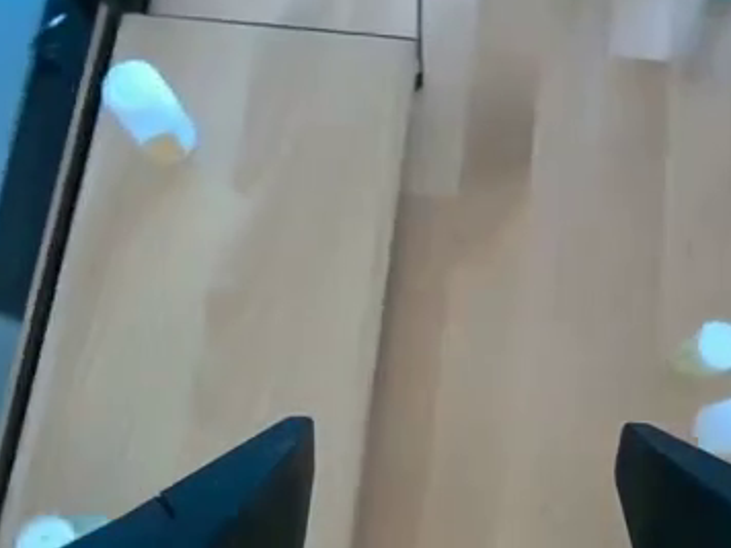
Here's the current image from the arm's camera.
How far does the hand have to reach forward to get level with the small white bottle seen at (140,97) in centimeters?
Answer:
Approx. 28.5 centimetres
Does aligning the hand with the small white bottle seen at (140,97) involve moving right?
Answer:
No
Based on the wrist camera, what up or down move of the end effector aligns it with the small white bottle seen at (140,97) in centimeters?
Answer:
5.5 centimetres up
